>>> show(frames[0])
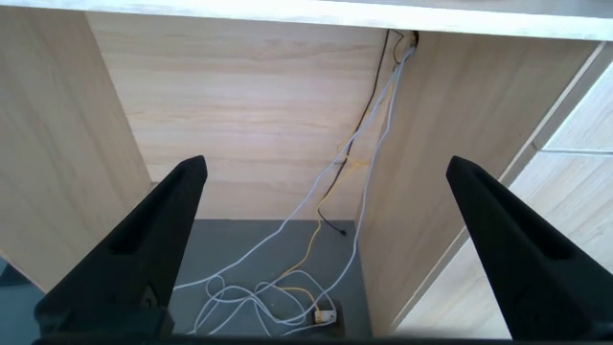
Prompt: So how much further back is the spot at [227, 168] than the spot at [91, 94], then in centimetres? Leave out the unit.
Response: 31

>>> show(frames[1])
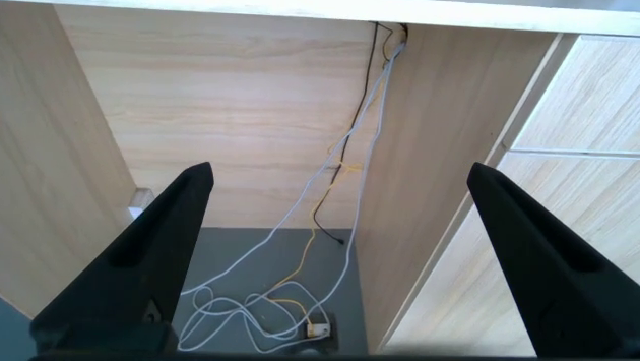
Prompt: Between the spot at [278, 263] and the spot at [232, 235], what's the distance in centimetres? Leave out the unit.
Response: 20

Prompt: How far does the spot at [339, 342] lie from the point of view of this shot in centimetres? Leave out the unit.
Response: 100

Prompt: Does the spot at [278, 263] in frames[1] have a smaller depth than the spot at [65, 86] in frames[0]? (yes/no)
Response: No

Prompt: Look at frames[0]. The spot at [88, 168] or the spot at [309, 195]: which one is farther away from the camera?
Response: spot at [309, 195]

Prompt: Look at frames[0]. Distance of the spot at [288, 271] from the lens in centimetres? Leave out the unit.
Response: 111

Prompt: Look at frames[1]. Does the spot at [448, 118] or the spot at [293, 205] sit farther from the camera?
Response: spot at [293, 205]

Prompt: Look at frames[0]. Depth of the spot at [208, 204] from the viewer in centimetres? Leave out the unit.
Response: 117

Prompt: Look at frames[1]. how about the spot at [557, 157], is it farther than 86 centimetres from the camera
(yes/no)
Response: No

